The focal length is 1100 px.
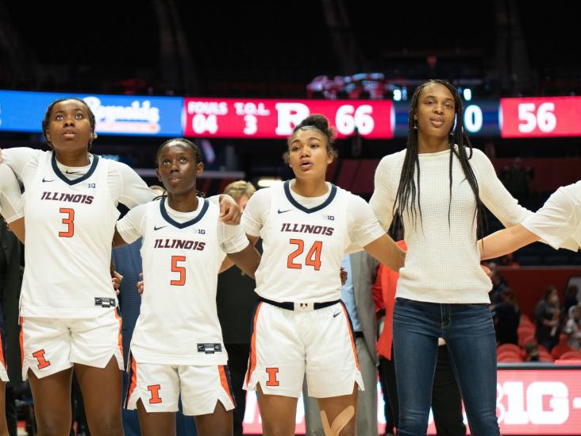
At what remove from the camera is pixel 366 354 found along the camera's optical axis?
21.6ft

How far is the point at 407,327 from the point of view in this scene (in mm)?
4783

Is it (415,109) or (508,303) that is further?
(508,303)

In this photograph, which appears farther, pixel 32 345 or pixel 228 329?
pixel 228 329

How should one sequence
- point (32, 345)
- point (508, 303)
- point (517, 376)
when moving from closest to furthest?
point (32, 345) → point (517, 376) → point (508, 303)

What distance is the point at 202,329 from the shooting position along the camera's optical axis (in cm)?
473

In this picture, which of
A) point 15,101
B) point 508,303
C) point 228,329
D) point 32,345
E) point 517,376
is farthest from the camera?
point 15,101

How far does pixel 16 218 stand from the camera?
4.90 m

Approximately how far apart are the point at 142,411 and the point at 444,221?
154 centimetres

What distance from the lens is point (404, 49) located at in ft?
87.5

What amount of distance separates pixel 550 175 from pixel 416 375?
20445mm

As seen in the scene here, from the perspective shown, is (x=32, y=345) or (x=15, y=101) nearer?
(x=32, y=345)

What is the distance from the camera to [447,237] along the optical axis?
4.82m

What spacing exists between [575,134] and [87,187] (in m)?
17.6

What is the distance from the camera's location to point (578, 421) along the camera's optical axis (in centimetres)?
987

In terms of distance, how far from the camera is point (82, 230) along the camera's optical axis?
15.4ft

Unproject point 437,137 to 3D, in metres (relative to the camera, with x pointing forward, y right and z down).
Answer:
(4.97, 0.66, -0.36)

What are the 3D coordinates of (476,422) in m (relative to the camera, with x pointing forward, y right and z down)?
(4.77, 0.79, 0.87)

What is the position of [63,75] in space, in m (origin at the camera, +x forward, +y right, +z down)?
(25.23, -5.25, -3.30)

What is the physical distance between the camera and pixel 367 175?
23.3m

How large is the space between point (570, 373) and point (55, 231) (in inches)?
248

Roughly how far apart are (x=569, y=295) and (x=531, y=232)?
1159cm

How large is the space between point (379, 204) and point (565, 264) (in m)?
15.2
